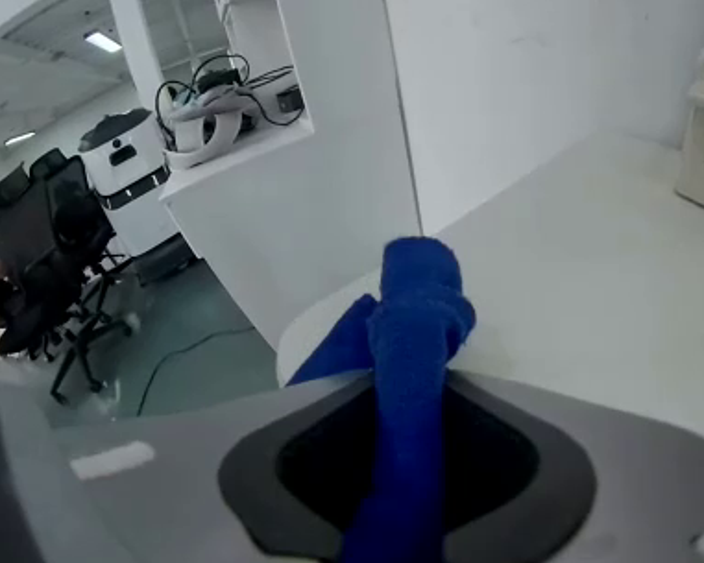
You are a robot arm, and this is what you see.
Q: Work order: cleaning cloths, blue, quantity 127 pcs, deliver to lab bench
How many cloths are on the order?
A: 127 pcs
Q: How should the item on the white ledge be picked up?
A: Free it from the tangled black cables first, then lift it gently by its white body without pulling on any wires.
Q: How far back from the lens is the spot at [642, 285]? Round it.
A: About 11 centimetres
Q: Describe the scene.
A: A gripper at the bottom of the view is at a white surface, with a piece of deep blue fabric between its jaws. To the left, a white ledge holds a headset-like device and tangled black cables. Behind it are black office chairs and a white machine with a dark top on a grey-green floor.
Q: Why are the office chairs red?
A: They aren't red; they're black.
